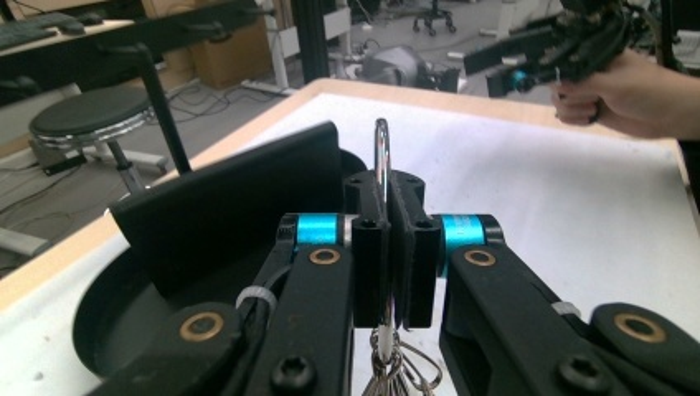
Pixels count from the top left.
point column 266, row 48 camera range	254 centimeters
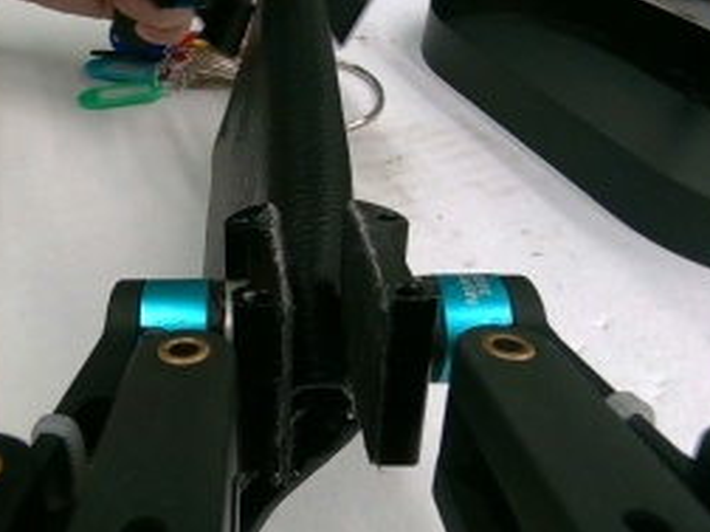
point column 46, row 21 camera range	39 centimeters
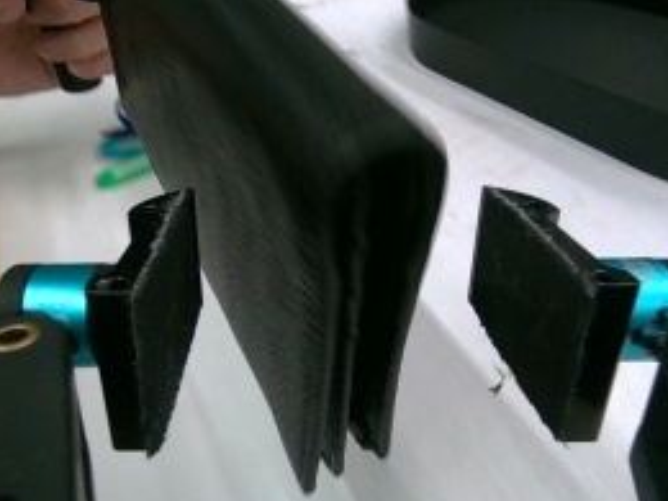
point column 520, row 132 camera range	29 centimeters
